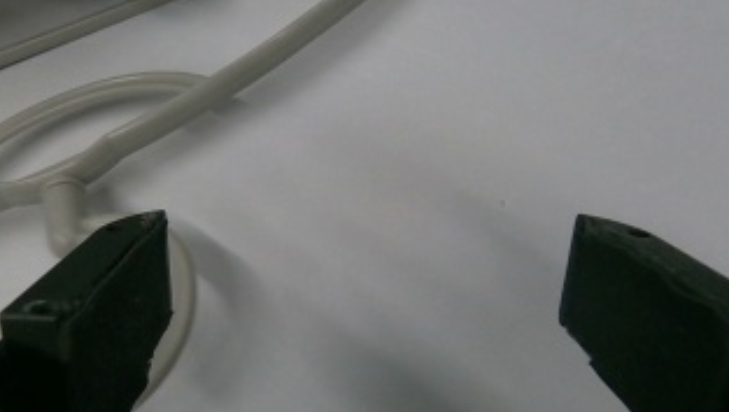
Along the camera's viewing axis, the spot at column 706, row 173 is 17.0 centimetres out.
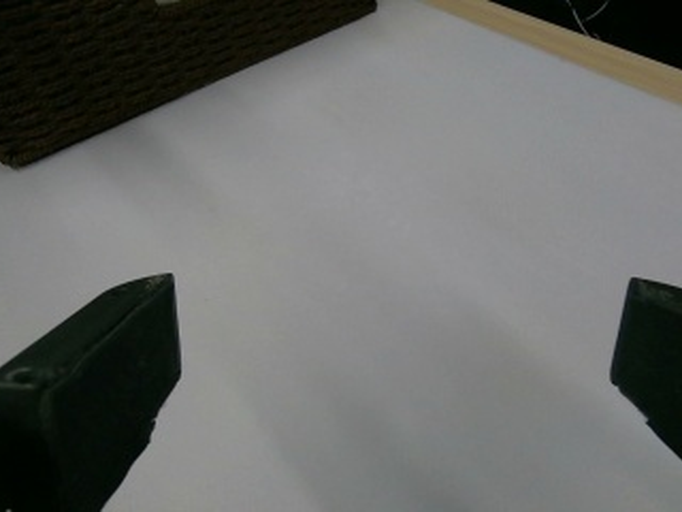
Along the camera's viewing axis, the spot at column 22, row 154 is 34.8 centimetres out.
